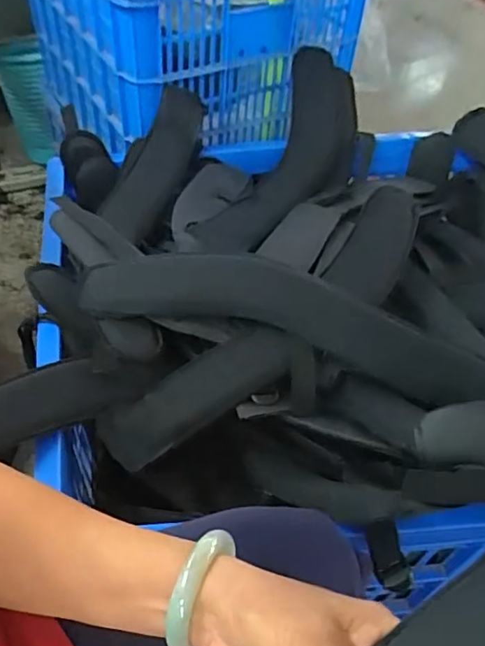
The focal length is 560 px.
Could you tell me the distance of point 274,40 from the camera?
965 millimetres

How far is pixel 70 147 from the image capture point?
822mm

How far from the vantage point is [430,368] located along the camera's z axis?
566mm

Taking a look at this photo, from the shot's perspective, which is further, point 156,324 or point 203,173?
point 203,173

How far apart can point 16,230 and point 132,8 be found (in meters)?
0.760

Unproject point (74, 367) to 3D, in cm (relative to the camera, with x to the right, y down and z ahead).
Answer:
(-16.6, 4.7, 53.9)

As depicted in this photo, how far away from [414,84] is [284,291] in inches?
84.92

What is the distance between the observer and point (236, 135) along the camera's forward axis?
1.002m

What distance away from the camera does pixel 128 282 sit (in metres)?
0.608

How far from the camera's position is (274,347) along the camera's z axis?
0.591 metres

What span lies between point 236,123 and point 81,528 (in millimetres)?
820

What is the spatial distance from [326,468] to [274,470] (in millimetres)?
59

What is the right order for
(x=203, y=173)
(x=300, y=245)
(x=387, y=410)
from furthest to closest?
1. (x=203, y=173)
2. (x=300, y=245)
3. (x=387, y=410)

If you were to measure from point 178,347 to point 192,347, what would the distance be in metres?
0.015

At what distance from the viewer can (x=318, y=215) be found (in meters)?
0.783

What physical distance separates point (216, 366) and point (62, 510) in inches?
11.51

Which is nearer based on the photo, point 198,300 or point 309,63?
point 198,300

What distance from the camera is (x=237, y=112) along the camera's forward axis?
98.6 centimetres

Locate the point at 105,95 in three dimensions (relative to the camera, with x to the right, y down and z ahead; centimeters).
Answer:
(-22.9, -35.0, 100.2)

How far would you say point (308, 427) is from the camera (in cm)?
54.4

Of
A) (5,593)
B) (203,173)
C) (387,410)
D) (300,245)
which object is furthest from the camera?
(203,173)

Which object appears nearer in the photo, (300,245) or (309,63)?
(300,245)

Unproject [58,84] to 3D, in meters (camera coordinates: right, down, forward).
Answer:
(-0.375, -0.452, 1.227)
